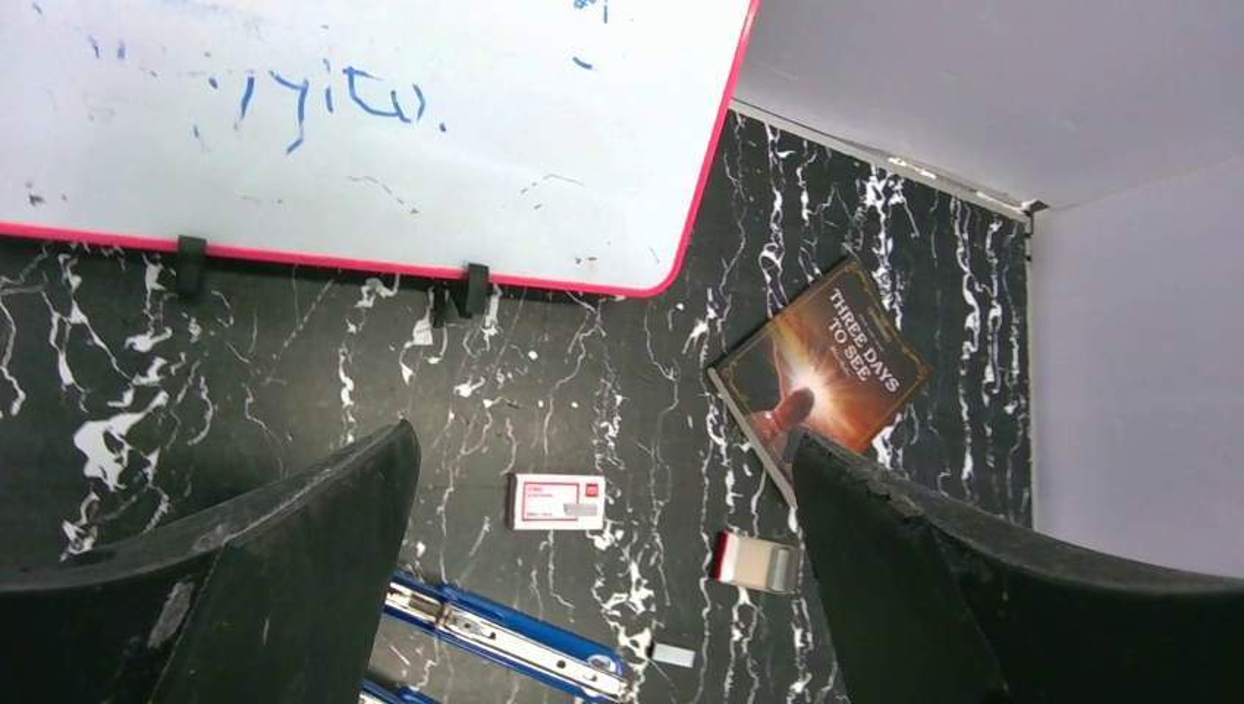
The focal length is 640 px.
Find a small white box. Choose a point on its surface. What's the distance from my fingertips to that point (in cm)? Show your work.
Where the fingertips would meet: at (600, 433), depth ≈ 14.9 cm
Small white box: at (555, 499), depth ≈ 45.1 cm
Forward = object depth − fingertip depth = 45.1 − 14.9 = 30.2 cm
Right of the fingertips ≈ -3.7 cm
Down from the fingertips ≈ 8.3 cm
Total distance = √(forward² + right² + down²) = √(30.2² + (-3.7)² + 8.3²) = 31.5 cm
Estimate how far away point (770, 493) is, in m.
0.55
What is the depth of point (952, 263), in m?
0.69
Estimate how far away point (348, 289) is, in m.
0.42
